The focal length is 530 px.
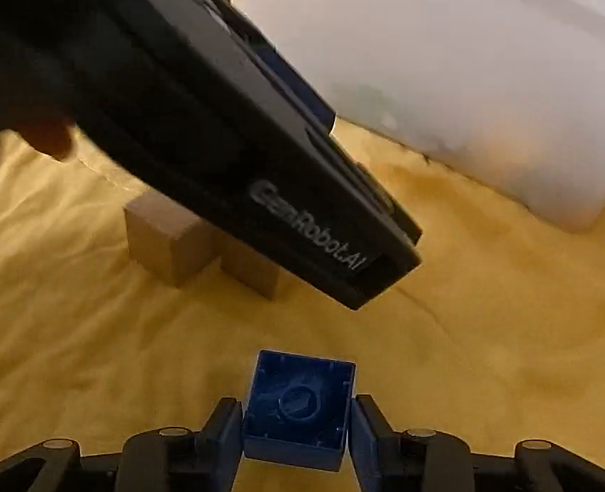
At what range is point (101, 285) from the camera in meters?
0.20

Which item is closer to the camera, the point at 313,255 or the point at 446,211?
the point at 313,255

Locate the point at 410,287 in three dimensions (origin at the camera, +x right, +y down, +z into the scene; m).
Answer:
(0.045, 0.017, 0.219)

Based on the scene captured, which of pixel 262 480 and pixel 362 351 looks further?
pixel 362 351

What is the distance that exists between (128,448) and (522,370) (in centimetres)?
16.0

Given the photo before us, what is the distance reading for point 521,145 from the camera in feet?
0.82

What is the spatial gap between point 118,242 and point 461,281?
149mm

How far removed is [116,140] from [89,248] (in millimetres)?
149

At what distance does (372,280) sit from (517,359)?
11.1 centimetres

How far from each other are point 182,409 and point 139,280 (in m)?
0.06

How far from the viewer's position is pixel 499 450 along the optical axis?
6.67 inches

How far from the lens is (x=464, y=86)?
245 millimetres

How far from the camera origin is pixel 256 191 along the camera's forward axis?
0.308ft

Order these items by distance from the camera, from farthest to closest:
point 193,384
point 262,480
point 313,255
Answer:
point 193,384, point 262,480, point 313,255

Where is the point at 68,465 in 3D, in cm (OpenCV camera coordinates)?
(-3.9, 3.6, 7.6)

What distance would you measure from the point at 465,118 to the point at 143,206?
165 mm

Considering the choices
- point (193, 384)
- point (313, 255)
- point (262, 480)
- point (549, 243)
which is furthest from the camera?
point (549, 243)

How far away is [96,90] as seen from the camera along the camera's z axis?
7.3 centimetres

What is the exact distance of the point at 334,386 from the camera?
0.438 feet

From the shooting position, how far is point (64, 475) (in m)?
0.07

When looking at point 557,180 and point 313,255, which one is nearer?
point 313,255

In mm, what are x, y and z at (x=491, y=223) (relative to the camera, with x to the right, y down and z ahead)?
(93, -12, 249)

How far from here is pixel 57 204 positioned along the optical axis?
22.8 cm
